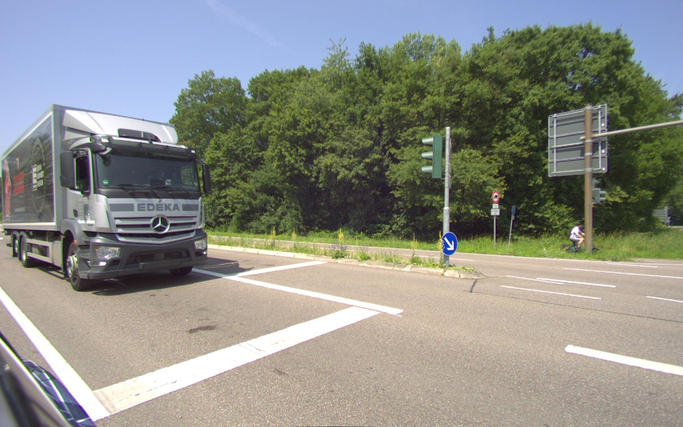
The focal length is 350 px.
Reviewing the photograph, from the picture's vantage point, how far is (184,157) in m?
8.36

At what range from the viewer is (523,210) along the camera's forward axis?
84.2 feet

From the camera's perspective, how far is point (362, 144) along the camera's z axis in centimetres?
2715

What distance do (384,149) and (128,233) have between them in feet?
83.1

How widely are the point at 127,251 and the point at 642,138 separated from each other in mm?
37902

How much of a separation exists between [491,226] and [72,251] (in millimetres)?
25608

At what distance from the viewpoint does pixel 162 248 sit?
7684 millimetres

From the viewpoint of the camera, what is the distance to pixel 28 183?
9.36 meters

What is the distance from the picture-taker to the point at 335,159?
94.1ft

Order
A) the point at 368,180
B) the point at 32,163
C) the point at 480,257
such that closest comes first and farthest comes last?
the point at 32,163 → the point at 480,257 → the point at 368,180

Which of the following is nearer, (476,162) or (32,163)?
(32,163)

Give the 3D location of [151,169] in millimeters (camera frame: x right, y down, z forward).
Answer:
(-4574, -1017, 8799)

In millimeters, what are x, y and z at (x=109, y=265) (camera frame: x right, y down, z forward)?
(-4418, 1000, 6904)

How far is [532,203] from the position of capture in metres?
25.6

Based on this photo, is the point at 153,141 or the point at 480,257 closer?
the point at 153,141

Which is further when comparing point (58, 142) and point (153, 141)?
point (153, 141)

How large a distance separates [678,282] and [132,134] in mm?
13674

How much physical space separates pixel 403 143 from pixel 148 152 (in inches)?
995

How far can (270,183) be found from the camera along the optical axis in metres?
38.6

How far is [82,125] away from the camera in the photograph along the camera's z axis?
298 inches

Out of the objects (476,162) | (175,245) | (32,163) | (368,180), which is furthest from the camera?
(368,180)

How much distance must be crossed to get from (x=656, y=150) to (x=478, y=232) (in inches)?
530

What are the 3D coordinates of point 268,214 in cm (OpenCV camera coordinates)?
(-720, 19, 3766)
